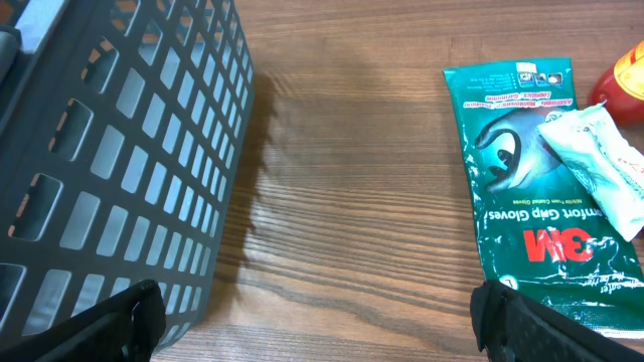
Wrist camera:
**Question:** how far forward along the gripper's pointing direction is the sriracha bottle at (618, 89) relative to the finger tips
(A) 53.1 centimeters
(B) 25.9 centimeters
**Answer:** (B) 25.9 centimeters

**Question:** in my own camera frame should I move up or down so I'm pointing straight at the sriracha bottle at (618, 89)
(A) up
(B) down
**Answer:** (A) up

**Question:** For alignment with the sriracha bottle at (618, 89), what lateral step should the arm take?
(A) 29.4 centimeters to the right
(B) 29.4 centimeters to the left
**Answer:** (A) 29.4 centimeters to the right

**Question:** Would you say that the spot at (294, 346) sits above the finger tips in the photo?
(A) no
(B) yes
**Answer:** (A) no

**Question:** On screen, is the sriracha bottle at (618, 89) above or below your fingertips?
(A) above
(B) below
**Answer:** (A) above

